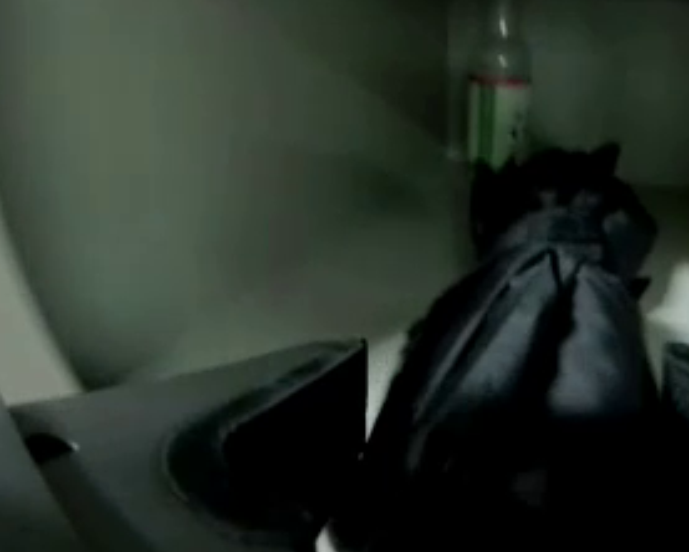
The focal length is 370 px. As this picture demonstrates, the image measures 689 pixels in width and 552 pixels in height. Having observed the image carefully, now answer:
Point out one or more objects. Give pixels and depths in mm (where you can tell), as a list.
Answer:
- black umbrella [543,287]
- bottle [496,98]: 299 mm

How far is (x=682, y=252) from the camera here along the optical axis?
0.181m

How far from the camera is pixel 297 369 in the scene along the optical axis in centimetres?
10.9

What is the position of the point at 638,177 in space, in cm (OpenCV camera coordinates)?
(27.8, -8.4, 27.8)

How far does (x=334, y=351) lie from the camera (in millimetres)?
121

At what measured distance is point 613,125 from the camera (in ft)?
0.889

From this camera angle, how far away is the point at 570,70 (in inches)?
10.76

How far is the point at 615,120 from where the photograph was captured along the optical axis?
0.878 ft

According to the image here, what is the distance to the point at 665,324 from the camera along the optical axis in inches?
5.84

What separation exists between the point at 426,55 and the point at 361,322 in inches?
10.11

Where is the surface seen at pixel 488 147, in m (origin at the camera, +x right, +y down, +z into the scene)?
(0.133, -0.121, 0.328)

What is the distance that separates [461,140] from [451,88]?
5.9cm

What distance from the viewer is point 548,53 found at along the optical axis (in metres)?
0.280
